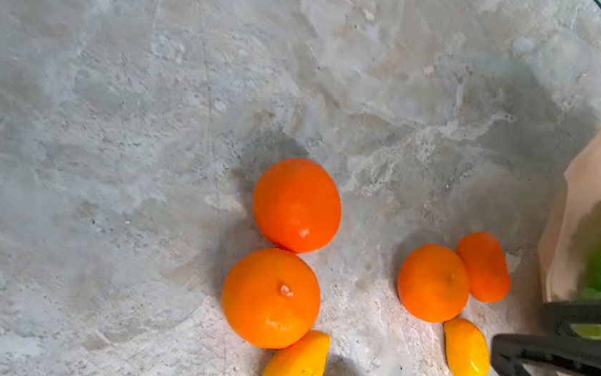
Farther one, pixel (17,40) or pixel (453,62)? Pixel (453,62) is the more distant one.
What depth would a depth sensor at the camera report for pixel (502,119)? The camera is 14.3 inches from pixel (502,119).
Is pixel (406,197) at less than 5 inches from the camera? Write 1 for yes and 0 for no. 0
Between pixel (552,278) and pixel (147,261), which is further from where the shot was taken? I think pixel (552,278).
Can you estimate how far pixel (147,261) is from pixel (453,62)? Approximately 9.7 inches.
Any idea how far pixel (552,278) is from pixel (502,119)? 4.9 inches or so.
Give the depth of pixel (236,368) relative to the camera. That's 8.7 inches.
Taking depth into account, what's the distance between pixel (406,197) and pixel (236,368)? Straight line: 5.6 inches.
